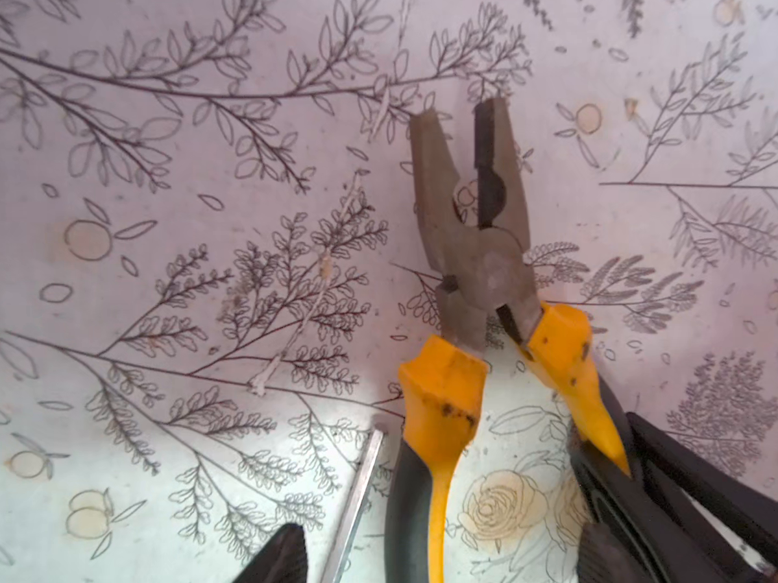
Relative to my gripper, is the yellow pliers near [486, 286] on the left or the right? Reply in plain English. -> The yellow pliers near [486, 286]? right.
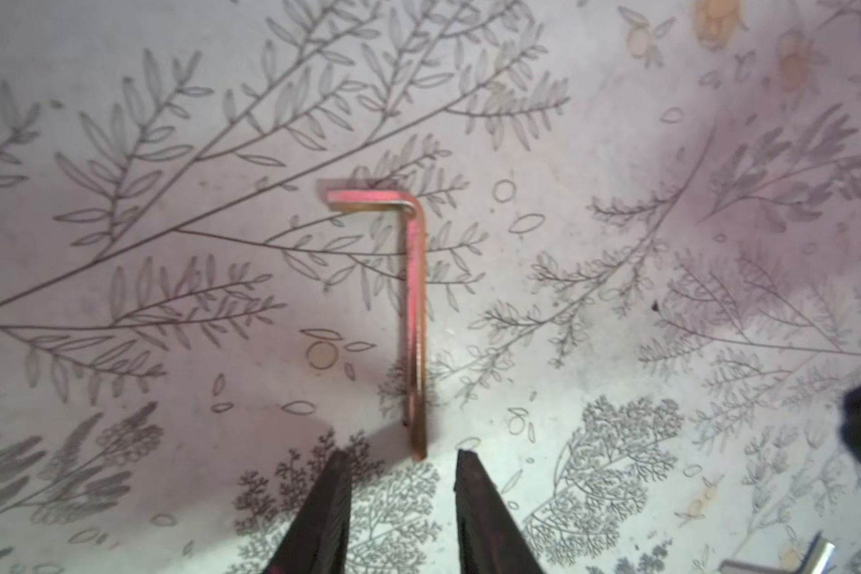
Relative to my gripper, is the hex key near [345, 198] on the left or the right? Reply in plain English. -> The hex key near [345, 198]? left.
